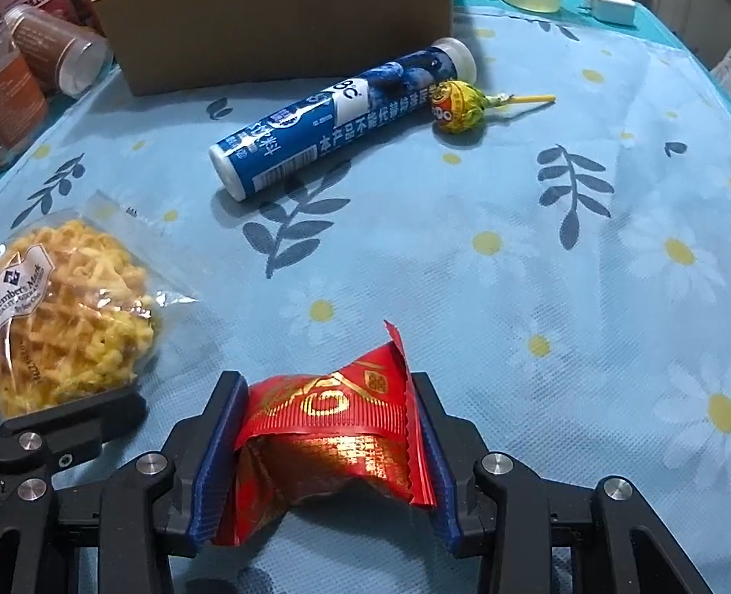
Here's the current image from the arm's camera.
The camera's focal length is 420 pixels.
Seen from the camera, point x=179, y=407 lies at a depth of 127 mm.
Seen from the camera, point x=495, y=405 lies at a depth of 122 mm.
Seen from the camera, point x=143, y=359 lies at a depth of 131 mm.
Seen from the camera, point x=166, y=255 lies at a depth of 164 mm.
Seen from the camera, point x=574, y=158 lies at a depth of 180 mm.
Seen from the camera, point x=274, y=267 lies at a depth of 157 mm.
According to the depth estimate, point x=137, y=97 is 249 mm from the camera.
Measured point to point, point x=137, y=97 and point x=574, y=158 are 289 mm apart.
